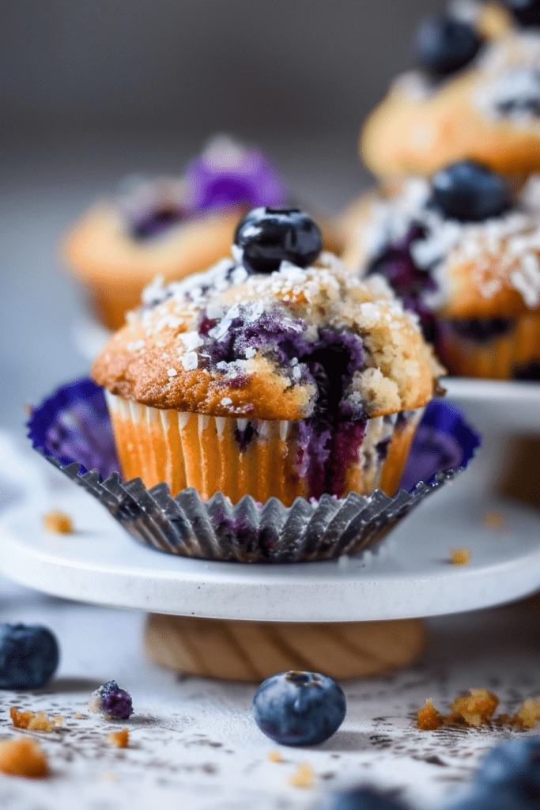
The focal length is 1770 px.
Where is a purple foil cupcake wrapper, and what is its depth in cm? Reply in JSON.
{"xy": [248, 519], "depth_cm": 33.7}
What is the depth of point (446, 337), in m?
0.413
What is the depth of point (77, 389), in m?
0.382
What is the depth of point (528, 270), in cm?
40.6
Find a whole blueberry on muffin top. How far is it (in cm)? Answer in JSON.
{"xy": [445, 43], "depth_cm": 45.9}
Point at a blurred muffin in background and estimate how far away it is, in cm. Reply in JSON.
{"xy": [171, 225], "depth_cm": 51.5}
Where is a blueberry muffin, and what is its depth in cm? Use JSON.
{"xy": [267, 373], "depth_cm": 33.0}
